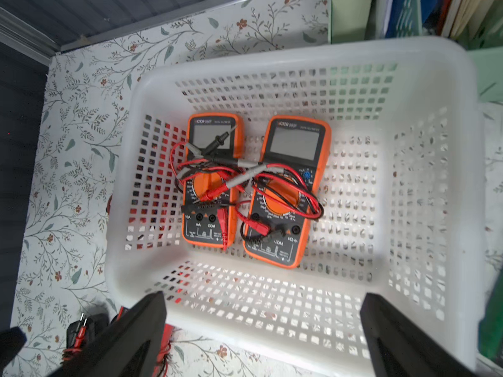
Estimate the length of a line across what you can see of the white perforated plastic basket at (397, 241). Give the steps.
True size ≈ 36.8 cm
Edge pixels: (111, 206), (483, 206)
Size in pixels = 483 - 111 = 372 px
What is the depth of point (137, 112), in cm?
27.4
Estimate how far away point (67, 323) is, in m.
0.39
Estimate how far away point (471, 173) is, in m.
0.17
